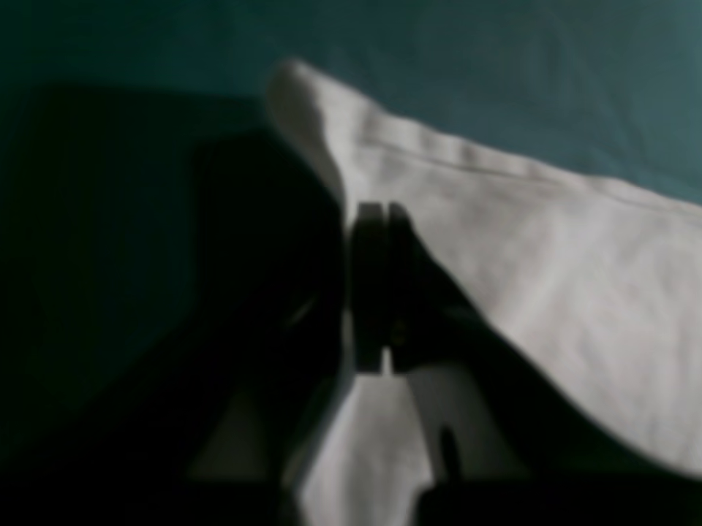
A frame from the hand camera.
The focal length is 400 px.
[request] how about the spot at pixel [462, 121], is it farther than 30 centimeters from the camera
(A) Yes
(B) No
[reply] B
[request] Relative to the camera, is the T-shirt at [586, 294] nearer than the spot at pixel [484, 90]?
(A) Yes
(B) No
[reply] B
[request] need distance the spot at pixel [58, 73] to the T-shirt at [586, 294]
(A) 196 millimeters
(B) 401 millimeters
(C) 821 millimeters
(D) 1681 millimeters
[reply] A
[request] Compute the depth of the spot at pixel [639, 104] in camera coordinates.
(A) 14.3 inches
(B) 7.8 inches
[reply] B
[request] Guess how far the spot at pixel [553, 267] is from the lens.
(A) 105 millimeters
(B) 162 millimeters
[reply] B
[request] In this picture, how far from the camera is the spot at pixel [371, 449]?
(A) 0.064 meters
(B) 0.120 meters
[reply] B
